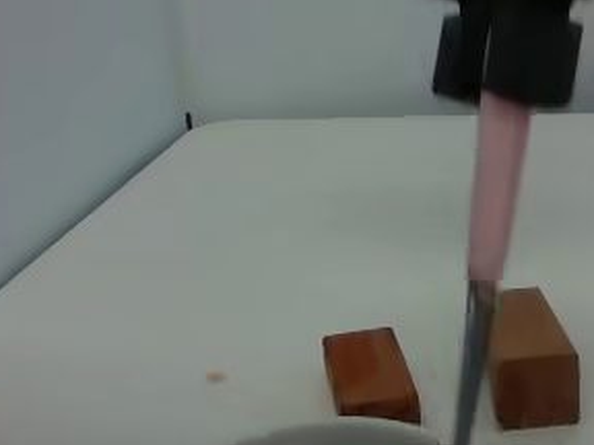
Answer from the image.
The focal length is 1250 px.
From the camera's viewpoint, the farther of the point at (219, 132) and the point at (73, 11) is the point at (219, 132).
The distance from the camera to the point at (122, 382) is 520 millimeters.
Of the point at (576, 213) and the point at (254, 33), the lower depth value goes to the point at (576, 213).
